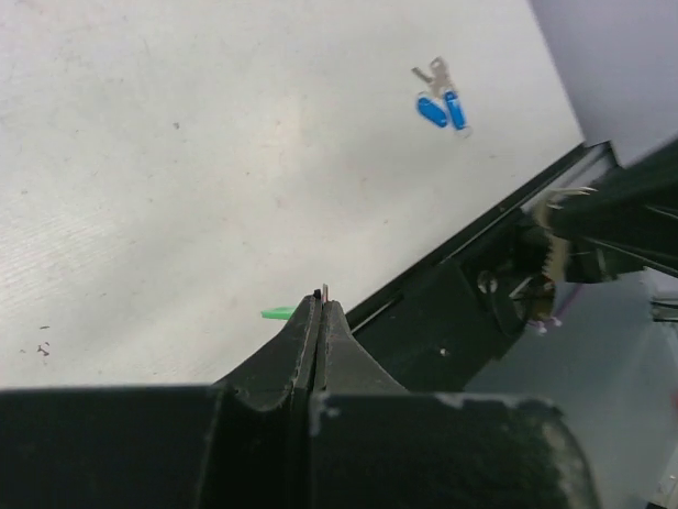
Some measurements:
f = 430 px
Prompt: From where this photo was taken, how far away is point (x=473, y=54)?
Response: 56 cm

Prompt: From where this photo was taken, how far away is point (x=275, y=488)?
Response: 6 cm

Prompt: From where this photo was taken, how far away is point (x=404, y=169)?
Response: 48 cm

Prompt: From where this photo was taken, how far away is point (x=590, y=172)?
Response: 66 cm

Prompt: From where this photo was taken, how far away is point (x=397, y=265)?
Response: 46 cm

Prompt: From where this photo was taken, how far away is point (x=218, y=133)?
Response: 38 cm

